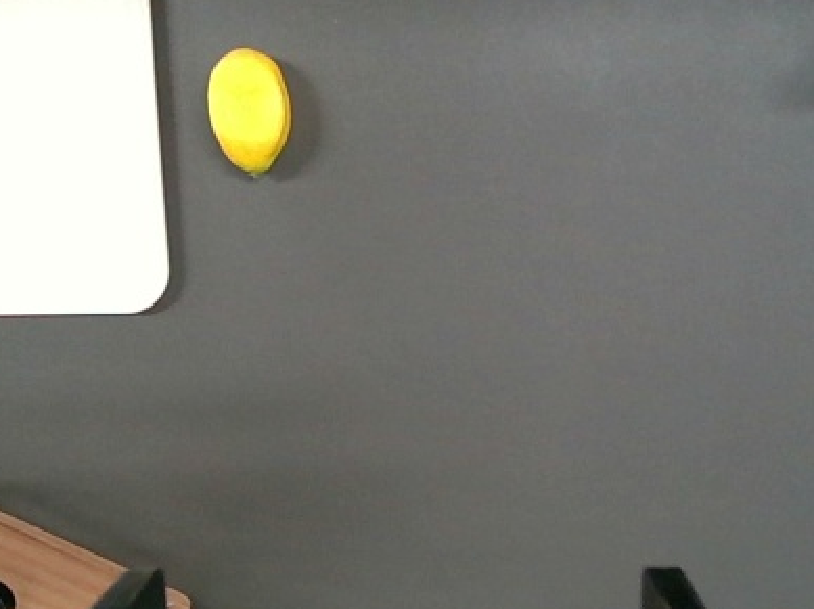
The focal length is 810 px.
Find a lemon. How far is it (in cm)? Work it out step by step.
Location: (250, 95)
Opposite edges: (249, 49), (249, 172)
Size in pixels = 172 - 49 = 123 px
Physical size: about 8.5 cm
Depth = focal length * physical size / size in pixels = 810 * 8.5 / 123 = 56.0 cm
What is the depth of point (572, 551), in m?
0.663
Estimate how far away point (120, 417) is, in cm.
63.9
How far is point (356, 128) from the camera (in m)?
0.599
